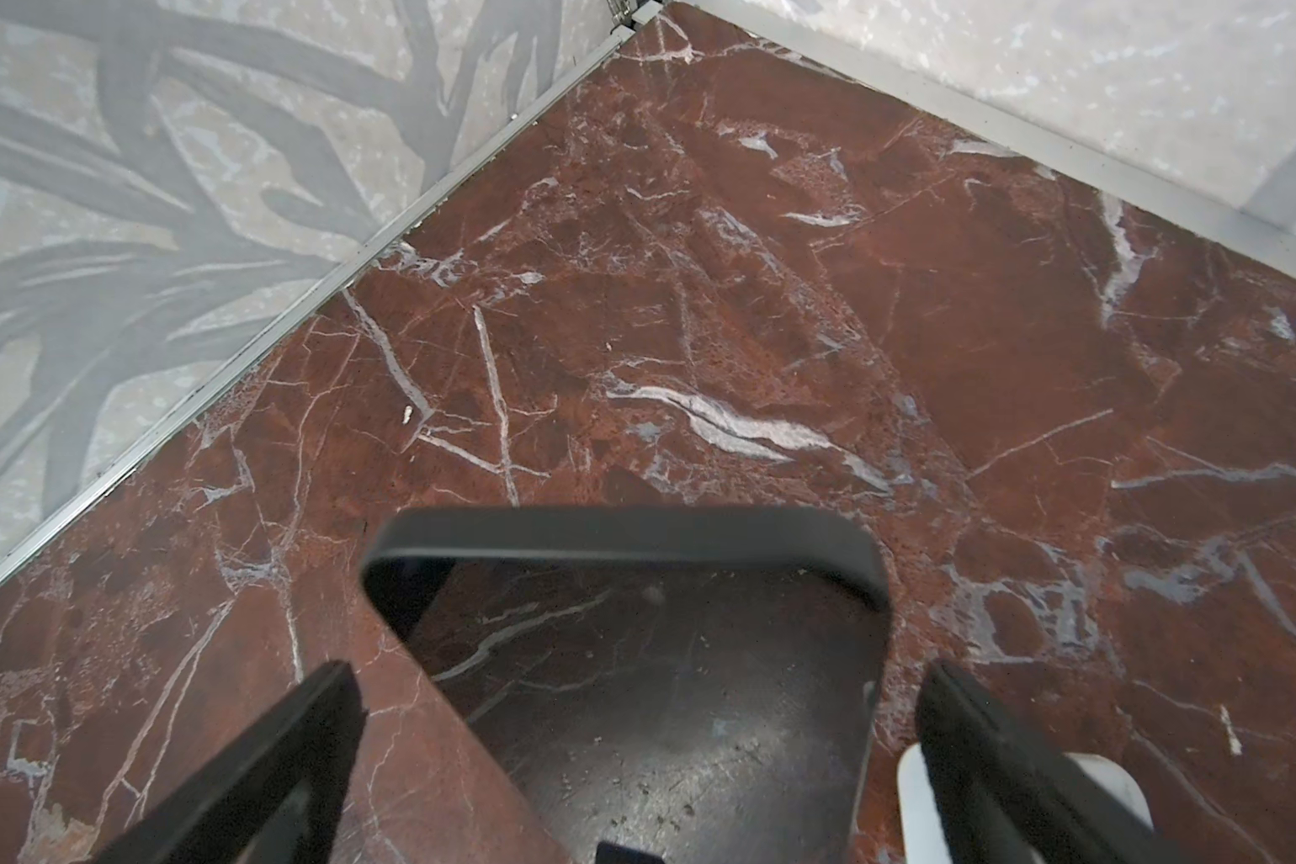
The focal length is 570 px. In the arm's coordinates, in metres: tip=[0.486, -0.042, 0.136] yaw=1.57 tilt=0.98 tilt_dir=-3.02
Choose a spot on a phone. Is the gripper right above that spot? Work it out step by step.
Phone: at (662, 701)
Going straight down, the gripper lands at: (632, 701)
Offset right in the image ≈ 0.006 m
Offset up in the image ≈ 0.000 m
Image right, in the arm's axes = (cos(yaw), sin(yaw)) = (cos(1.57), sin(1.57)) = (0.001, 1.000)
Image up, in the arm's axes = (-sin(yaw), cos(yaw)) = (-1.000, 0.001)
Move = offset right · image right + offset up · image up = 0.006 · (0.001, 1.000) + 0.000 · (-1.000, 0.001) = (0.000, 0.006) m
Goal = tip + move = (0.486, -0.042) + (0.000, 0.006) = (0.486, -0.036) m
Distance to move = √(0.000² + 0.006²) = 0.006 m
Lined up (within 0.02 m)? 0.006 < 0.02, so yes
